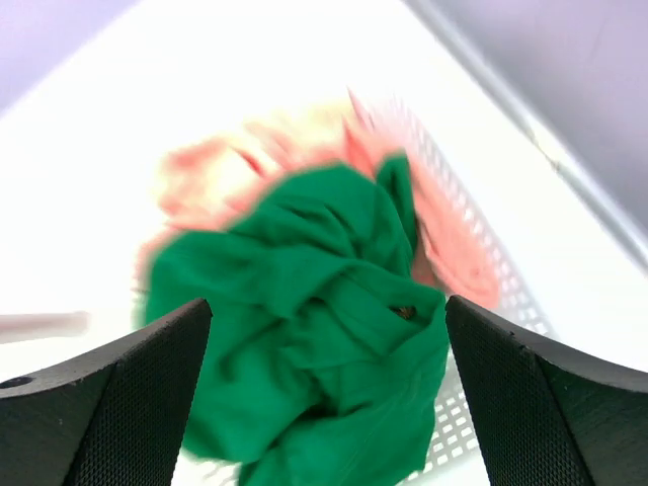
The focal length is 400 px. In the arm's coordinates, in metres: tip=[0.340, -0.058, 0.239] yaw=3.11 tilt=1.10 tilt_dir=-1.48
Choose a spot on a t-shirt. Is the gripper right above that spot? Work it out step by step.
T-shirt: at (304, 344)
Going straight down, the gripper lands at: (367, 311)
Gap right in the picture ≈ -0.038 m
Gap up in the picture ≈ -0.020 m
Picture right, in the arm's axes = (cos(yaw), sin(yaw)) = (cos(3.11), sin(3.11)) = (-1.000, 0.032)
Picture up, in the arm's axes = (-sin(yaw), cos(yaw)) = (-0.032, -1.000)
Move = gap right * picture right + gap up * picture up = -0.038 * (-1.000, 0.032) + (-0.020) * (-0.032, -1.000) = (0.039, 0.019) m
New position = tip + move = (0.340, -0.058) + (0.039, 0.019) = (0.379, -0.039) m
Distance to move = sqrt(0.039^2 + 0.019^2) = 0.043 m
Lined up (within 0.02 m)? 0.043 >= 0.02, so no
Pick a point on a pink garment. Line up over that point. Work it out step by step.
Pink garment: at (203, 182)
Going straight down, the gripper lands at: (367, 311)
Gap right in the picture ≈ -0.135 m
Gap up in the picture ≈ 0.105 m
Picture right, in the arm's axes = (cos(yaw), sin(yaw)) = (cos(3.11), sin(3.11)) = (-1.000, 0.032)
Picture up, in the arm's axes = (-sin(yaw), cos(yaw)) = (-0.032, -1.000)
Move = gap right * picture right + gap up * picture up = -0.135 * (-1.000, 0.032) + 0.105 * (-0.032, -1.000) = (0.132, -0.109) m
New position = tip + move = (0.340, -0.058) + (0.132, -0.109) = (0.472, -0.167) m
Distance to move = sqrt(0.132^2 + (-0.109)^2) = 0.171 m
Lined up before the move (within 0.02 m)? 0.171 >= 0.02, so no
